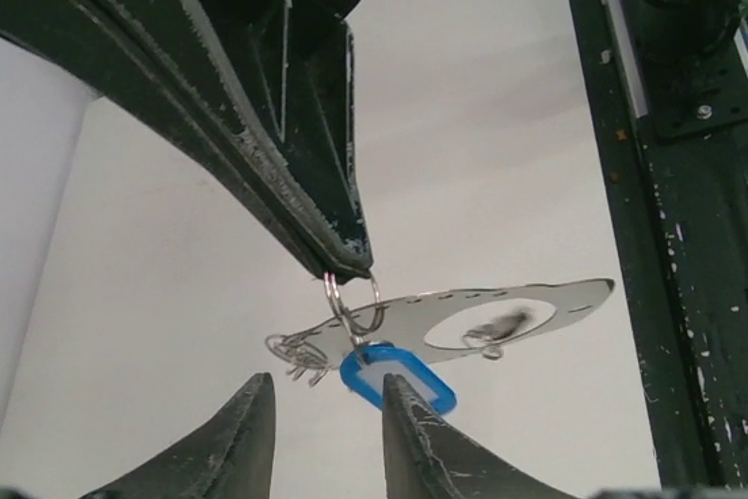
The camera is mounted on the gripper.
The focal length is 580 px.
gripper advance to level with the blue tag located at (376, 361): 1.1 centimeters.
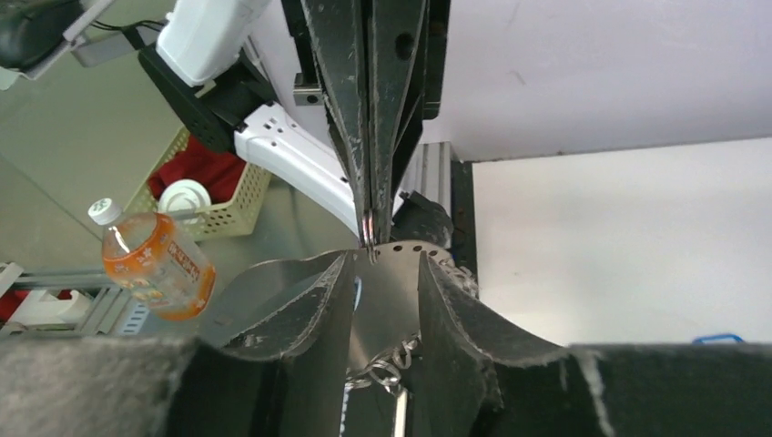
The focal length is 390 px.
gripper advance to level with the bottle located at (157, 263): 18.4 centimeters.
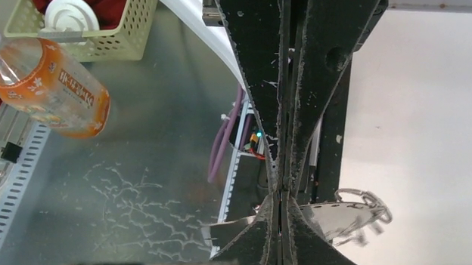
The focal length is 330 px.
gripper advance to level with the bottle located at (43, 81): 26.7 centimeters.
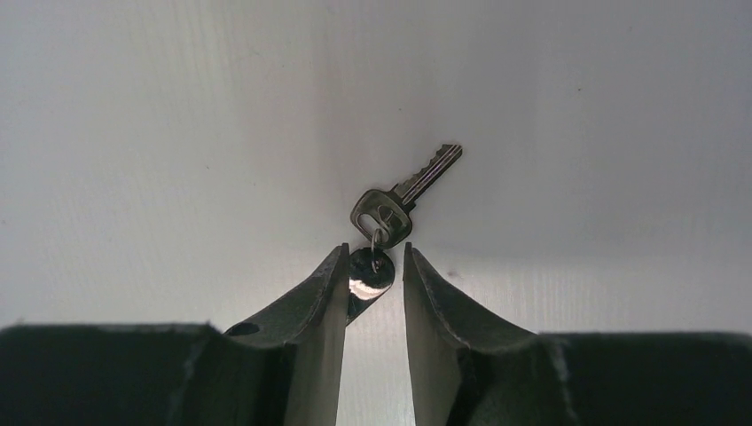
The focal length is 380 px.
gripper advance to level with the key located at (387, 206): 2.1 centimeters.
